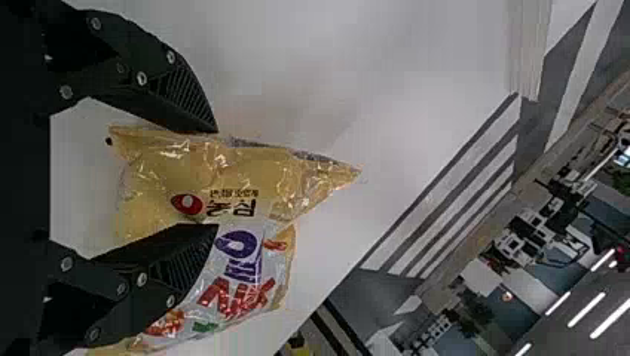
Check whether the distance from the camera to the spot at pixel column 403, row 258 is below 9.4 m. Yes or no? Yes
For this image, determine the depth of the spot at pixel column 428, row 272. Answer in a sentence. It's roughly 5.74 m from the lens.
How much further away from here is the spot at pixel column 372, row 292 than the spot at pixel column 330, row 258? Answer in a sentence. It's 3.58 m farther away.
Which of the spot at pixel column 603, row 187 or the spot at pixel column 424, row 252 is the shorter distance from the camera? Answer in a sentence. The spot at pixel column 424, row 252 is closer.
Distance of the spot at pixel column 546, row 91 from the lens? Tell me briefly. Roughly 3.40 m from the viewpoint.
